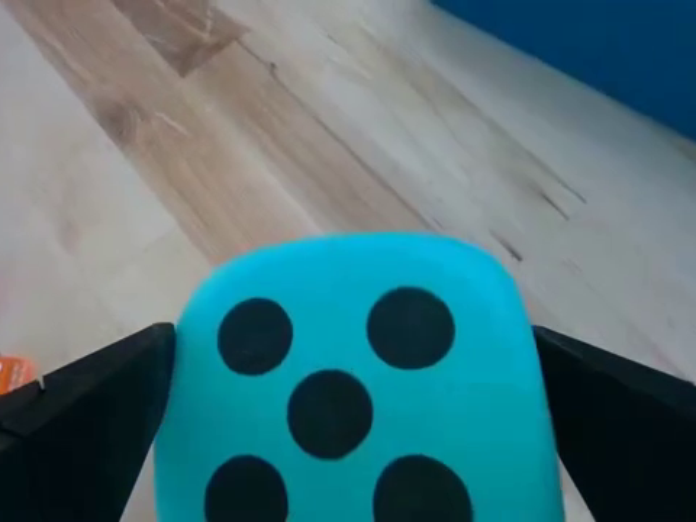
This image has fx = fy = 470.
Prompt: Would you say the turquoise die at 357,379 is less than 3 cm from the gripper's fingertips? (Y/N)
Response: Y

